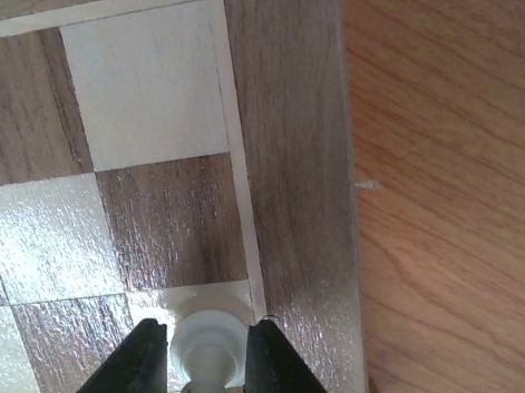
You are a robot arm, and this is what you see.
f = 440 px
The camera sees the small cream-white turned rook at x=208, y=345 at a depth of 9.8cm.
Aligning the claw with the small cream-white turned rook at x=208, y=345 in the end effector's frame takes 0.0cm left and 0.2cm down.
